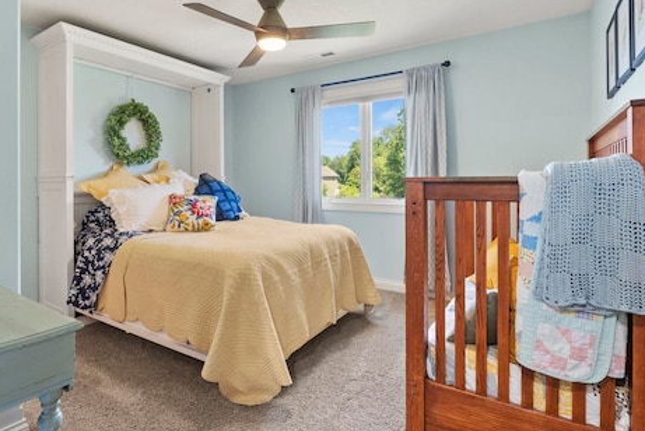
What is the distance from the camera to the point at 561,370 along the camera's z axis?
55.9 inches

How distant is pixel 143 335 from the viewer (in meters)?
2.40

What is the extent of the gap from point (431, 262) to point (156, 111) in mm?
3203

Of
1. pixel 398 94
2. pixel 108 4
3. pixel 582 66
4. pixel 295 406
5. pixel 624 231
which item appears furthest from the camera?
pixel 398 94

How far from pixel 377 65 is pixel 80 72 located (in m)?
2.86

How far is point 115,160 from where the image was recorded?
3.48 m

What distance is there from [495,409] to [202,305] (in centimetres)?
140

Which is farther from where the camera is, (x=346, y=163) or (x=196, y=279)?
(x=346, y=163)

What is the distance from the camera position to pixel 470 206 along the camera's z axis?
1569mm

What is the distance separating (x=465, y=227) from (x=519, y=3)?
231 centimetres

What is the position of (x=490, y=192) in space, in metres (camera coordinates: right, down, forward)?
(0.61, -0.09, 1.53)

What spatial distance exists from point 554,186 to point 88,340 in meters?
2.83

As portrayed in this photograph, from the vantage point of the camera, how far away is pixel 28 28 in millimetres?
2813

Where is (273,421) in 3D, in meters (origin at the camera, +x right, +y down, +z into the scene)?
(-0.24, 0.93, 1.84)

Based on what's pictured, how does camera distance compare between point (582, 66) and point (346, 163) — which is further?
point (346, 163)

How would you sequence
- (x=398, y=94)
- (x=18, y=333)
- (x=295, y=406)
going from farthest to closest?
1. (x=398, y=94)
2. (x=295, y=406)
3. (x=18, y=333)

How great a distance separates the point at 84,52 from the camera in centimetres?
295

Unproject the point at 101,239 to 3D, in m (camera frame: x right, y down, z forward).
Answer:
(-1.62, 0.18, 2.67)

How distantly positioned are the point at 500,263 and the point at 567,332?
272 millimetres

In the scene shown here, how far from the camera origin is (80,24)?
2.85 meters

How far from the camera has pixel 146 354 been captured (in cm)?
242

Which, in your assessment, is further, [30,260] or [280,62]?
[280,62]

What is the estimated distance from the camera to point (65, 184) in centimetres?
273
